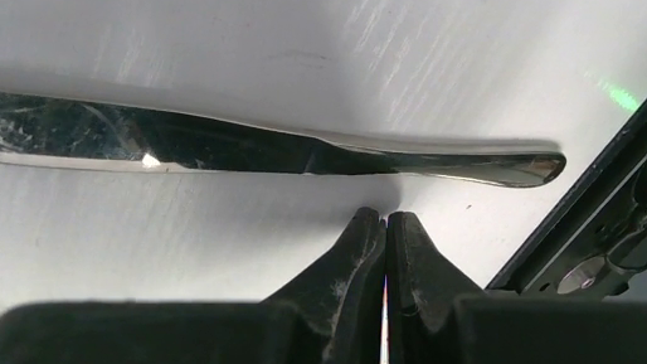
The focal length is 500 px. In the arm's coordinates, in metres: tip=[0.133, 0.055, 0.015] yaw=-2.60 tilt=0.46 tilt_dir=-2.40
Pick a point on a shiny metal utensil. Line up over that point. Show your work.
Shiny metal utensil: at (40, 131)
Where the gripper would land: (382, 214)
Gap right in the picture ≈ -0.067 m
Gap up in the picture ≈ 0.059 m
Picture right, in the arm's axes = (cos(yaw), sin(yaw)) = (cos(-2.60), sin(-2.60)) = (-0.857, -0.516)
Picture up, in the arm's axes = (-sin(yaw), cos(yaw)) = (0.516, -0.857)
Move = gap right × picture right + gap up × picture up = -0.067 × (-0.857, -0.516) + 0.059 × (0.516, -0.857) = (0.088, -0.016) m
Target = tip + move = (0.133, 0.055) + (0.088, -0.016) = (0.221, 0.039) m
Length of the move = √(0.088² + (-0.016)²) = 0.089 m
Already lined up (within 0.02 m)? 0.089 ≥ 0.02, so no
